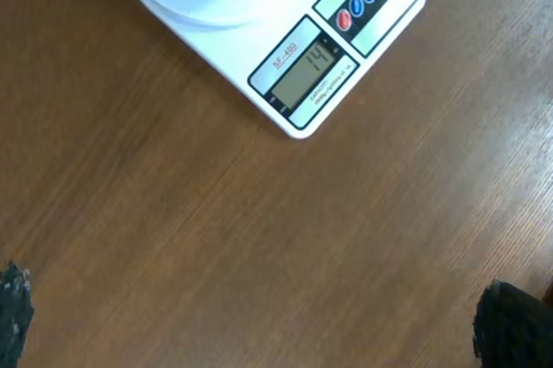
Q1. How much approach distance remains between the fingertips and the scale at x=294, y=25 in millimetres? Use a full sentence.
A1. Looking down the gripper's axis, the fingertips are behind the scale by 279 millimetres.

Q2. How far apart sideways are the gripper tips and the scale, and in what direction in millimetres? Use a full sentence.
A2. To be in line with the scale, the fingertips should slide 25 millimetres right.

